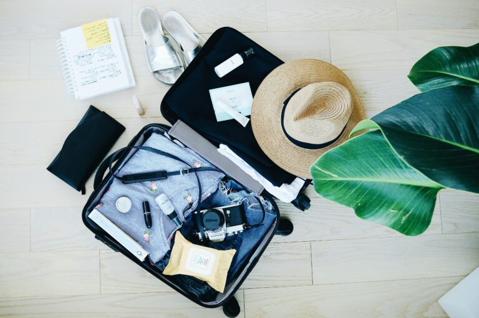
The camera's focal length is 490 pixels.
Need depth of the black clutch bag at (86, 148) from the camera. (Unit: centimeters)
around 158.5 centimeters

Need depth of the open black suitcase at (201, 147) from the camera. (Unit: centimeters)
around 147.3 centimeters

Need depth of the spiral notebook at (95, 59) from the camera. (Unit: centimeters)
around 165.2 centimeters

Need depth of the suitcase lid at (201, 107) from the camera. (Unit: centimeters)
around 147.6 centimeters

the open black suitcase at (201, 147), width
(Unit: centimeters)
around 54.4 centimeters

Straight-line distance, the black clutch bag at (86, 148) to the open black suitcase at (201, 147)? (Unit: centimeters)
around 39.6 centimeters

